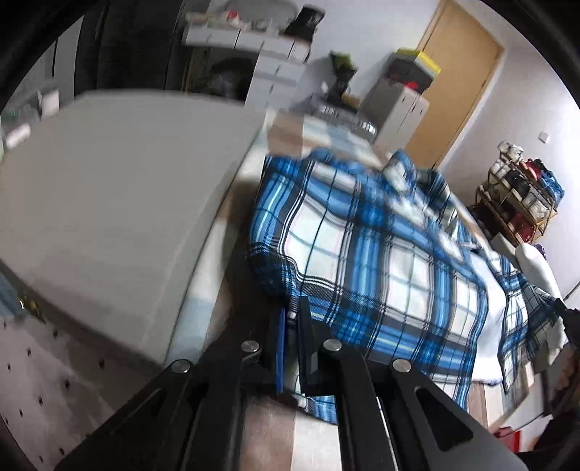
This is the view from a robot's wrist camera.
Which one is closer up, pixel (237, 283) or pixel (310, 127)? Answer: pixel (237, 283)
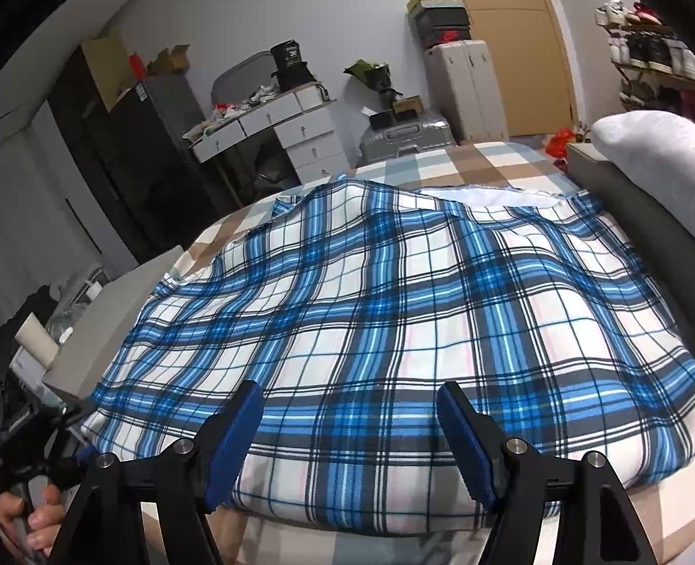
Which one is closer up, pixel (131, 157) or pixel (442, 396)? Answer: pixel (442, 396)
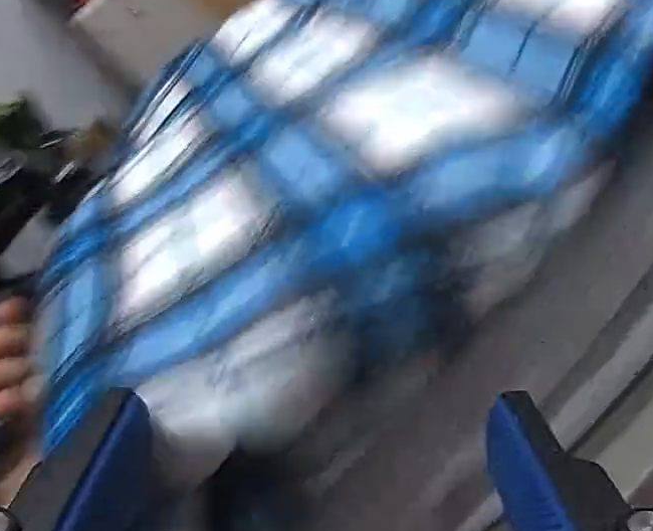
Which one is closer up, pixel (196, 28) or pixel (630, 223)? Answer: pixel (630, 223)
